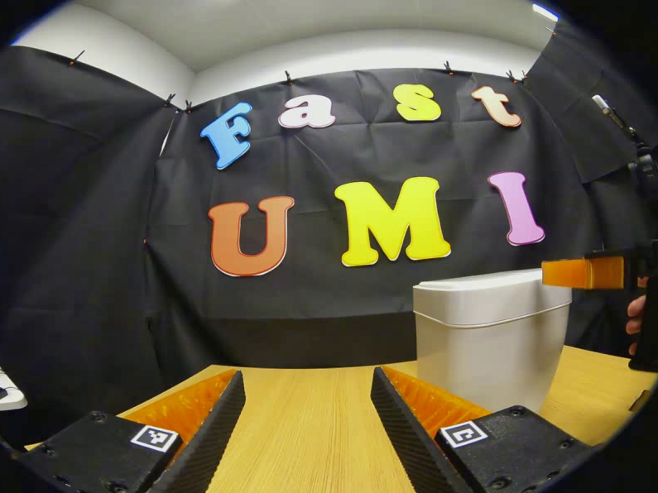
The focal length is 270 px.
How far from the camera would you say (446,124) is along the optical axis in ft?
2.993

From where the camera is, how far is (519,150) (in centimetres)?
75.3

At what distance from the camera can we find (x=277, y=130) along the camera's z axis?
958 millimetres

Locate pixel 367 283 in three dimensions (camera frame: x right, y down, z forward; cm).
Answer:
(12.4, 13.2, 82.5)

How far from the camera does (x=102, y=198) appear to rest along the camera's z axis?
614mm

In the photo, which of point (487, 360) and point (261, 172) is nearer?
point (487, 360)

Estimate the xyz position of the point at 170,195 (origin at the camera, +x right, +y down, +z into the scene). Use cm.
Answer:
(-57.9, -22.3, 83.8)

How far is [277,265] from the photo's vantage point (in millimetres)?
847

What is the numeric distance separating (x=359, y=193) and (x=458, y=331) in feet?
2.318

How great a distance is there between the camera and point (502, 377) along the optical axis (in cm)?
22.2

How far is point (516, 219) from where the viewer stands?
73.7 centimetres

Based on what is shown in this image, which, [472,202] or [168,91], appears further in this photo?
[168,91]

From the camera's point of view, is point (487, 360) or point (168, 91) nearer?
point (487, 360)

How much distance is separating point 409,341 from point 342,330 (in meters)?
0.219

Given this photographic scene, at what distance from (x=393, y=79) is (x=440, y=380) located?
1265 millimetres

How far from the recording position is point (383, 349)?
2.477ft

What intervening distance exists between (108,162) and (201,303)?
66.7 cm
